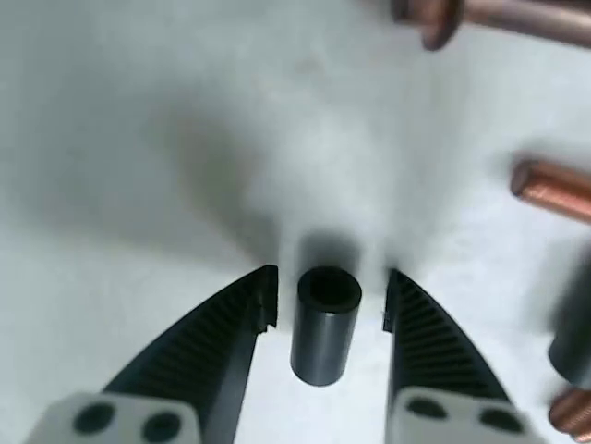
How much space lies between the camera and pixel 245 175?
11.5 cm

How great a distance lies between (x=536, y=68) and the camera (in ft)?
0.295

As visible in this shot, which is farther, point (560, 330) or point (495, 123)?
point (560, 330)

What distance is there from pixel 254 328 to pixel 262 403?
0.077 m

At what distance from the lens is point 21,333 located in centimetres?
16.8

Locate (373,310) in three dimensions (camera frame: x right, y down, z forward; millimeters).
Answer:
(23, 29, 139)

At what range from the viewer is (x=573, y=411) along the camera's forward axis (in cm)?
14.2

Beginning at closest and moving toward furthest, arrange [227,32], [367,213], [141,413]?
[141,413] < [227,32] < [367,213]

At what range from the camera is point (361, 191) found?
11.3 centimetres

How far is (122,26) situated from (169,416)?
0.276ft

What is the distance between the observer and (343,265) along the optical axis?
12.9 cm

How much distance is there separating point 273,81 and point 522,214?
7.3 centimetres

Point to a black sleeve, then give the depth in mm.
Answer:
[324,323], 121 mm

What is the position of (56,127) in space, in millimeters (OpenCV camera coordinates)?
(-66, -26, 112)

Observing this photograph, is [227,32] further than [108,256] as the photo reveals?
No

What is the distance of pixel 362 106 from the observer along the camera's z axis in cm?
10.0

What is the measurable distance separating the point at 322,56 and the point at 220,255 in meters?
0.069

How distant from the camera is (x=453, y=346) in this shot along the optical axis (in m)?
0.096
